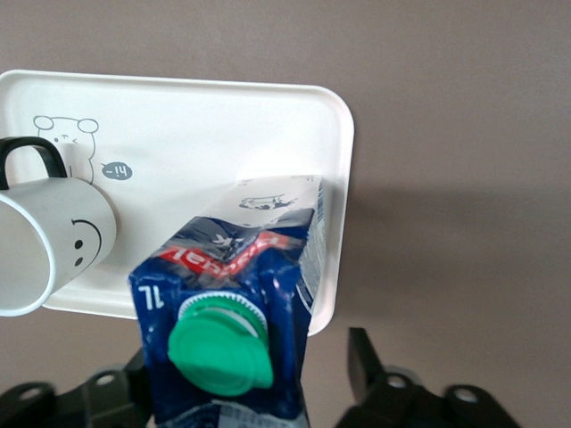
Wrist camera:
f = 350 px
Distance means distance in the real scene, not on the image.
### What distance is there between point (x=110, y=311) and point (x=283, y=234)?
27.7 cm

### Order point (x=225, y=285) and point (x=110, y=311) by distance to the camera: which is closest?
point (x=225, y=285)

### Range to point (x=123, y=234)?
31.8 cm

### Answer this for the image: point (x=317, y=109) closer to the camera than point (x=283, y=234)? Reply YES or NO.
NO

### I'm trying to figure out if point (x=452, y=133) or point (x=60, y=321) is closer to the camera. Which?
point (x=452, y=133)

